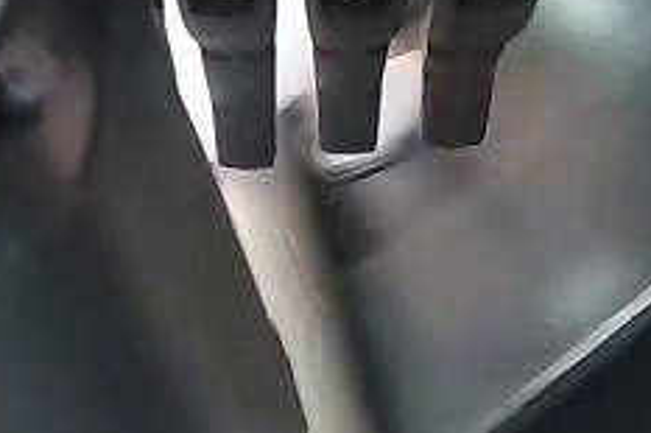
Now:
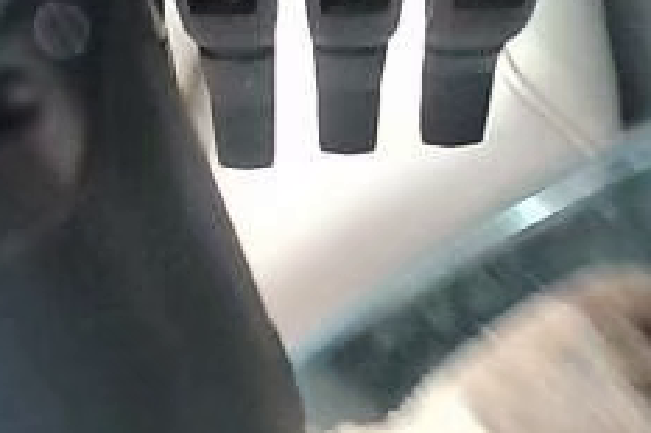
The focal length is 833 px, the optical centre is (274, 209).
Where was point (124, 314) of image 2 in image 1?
on the gripper
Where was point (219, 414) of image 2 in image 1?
on the gripper
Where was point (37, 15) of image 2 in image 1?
on the gripper
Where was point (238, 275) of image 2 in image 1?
on the gripper
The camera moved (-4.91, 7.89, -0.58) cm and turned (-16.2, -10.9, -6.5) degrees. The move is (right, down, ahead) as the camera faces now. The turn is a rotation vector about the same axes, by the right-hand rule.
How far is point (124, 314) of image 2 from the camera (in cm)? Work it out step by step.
Match in image 1: it moves with the camera, so can't triangulate
Estimated depth ≈ 5.7 cm
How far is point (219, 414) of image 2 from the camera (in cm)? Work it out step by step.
Match in image 1: it moves with the camera, so can't triangulate
Estimated depth ≈ 6.6 cm
